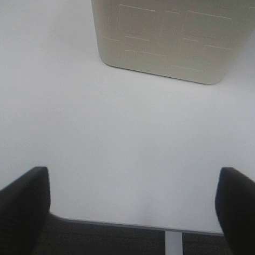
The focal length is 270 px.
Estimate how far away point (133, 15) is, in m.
0.30
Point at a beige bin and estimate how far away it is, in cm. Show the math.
Position in the image: (176, 33)
Edge pixels: (97, 40), (246, 40)
Apparent size = 246 - 97 = 149 px
Actual size ~ 17.9 cm
Depth = focal length * actual size / apparent size = 270 * 17.9 / 149 = 32.4 cm
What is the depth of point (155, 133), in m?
0.33
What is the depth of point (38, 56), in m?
0.40
